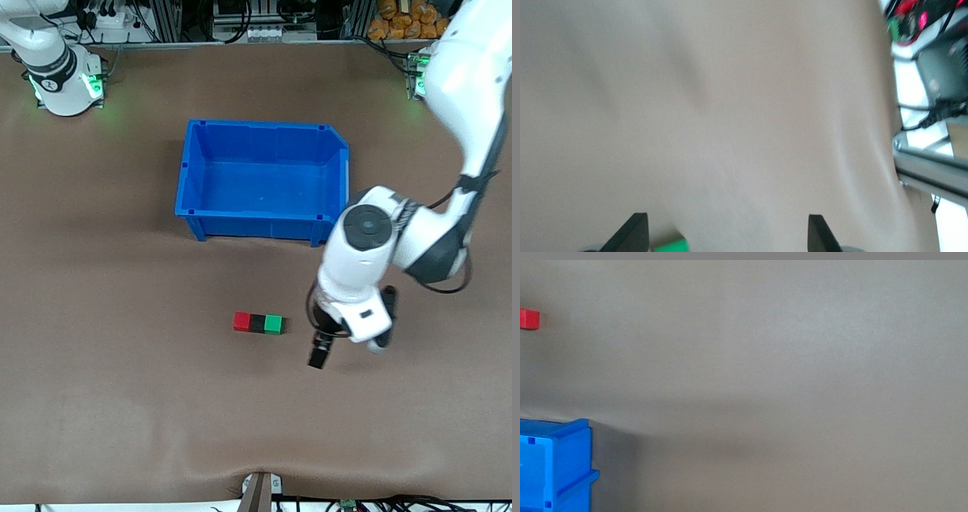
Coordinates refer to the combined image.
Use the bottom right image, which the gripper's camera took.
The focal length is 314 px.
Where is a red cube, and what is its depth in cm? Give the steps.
Pixel: (525, 318)
Opposite edges: (523, 329), (527, 309)
Size in the image = sqrt((527 - 523)**2 + (329 - 309)**2) = 20 px
True size ~ 4.0 cm
Distance = focal length * true size / size in the image = 314 * 4.0 / 20 = 62.8 cm
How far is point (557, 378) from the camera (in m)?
0.667
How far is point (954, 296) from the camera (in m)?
0.607
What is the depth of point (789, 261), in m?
0.606
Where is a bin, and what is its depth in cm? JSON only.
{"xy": [553, 490], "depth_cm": 54.5}
